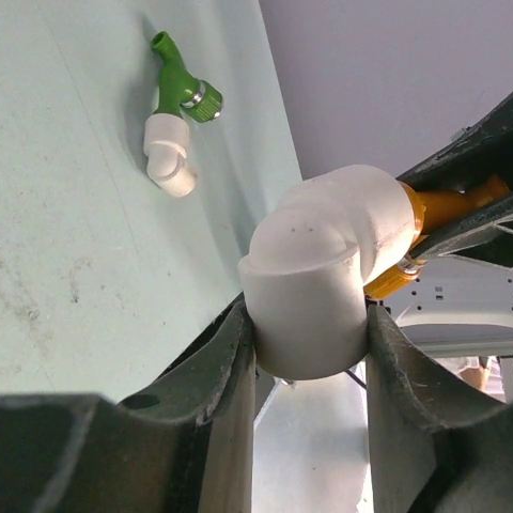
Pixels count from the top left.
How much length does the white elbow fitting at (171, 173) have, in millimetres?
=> Around 71 mm long.
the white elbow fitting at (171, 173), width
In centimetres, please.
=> Probably around 3.1 cm.
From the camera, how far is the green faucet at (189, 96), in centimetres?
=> Roughly 44.1 cm.
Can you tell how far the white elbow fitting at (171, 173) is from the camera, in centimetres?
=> Close to 39.5 cm.
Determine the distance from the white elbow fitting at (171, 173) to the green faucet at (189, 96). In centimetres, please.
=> Approximately 9.4 cm.
